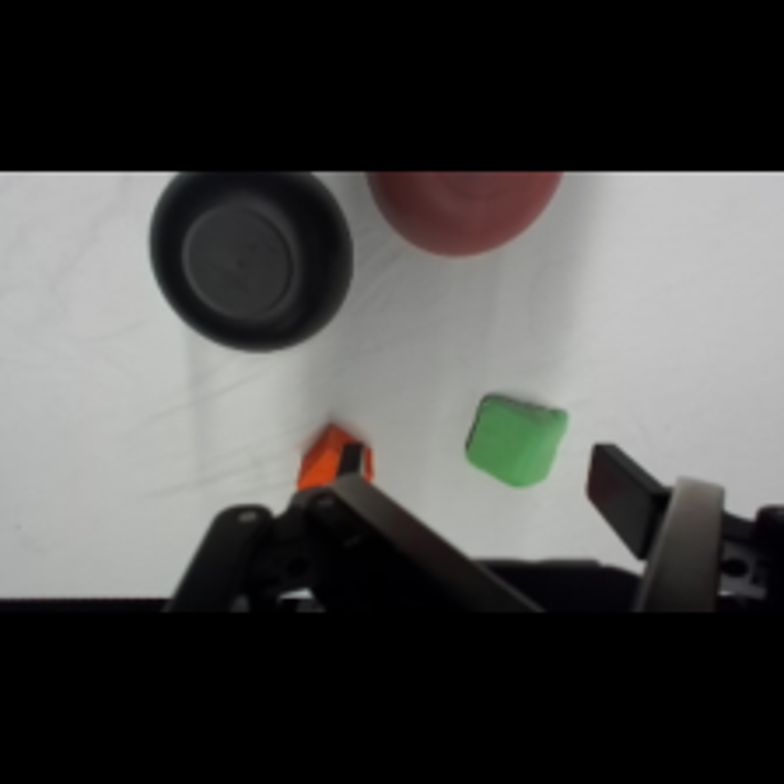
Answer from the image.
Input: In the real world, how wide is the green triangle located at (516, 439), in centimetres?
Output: It's about 8.7 centimetres across.
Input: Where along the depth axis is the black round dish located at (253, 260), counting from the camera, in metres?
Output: Roughly 0.328 metres from the viewpoint.
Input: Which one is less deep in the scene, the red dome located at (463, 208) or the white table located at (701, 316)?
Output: The red dome, by the look of it.
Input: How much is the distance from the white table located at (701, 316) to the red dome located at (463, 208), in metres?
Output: About 0.286 metres.
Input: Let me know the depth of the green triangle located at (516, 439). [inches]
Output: Close to 16.9 inches.
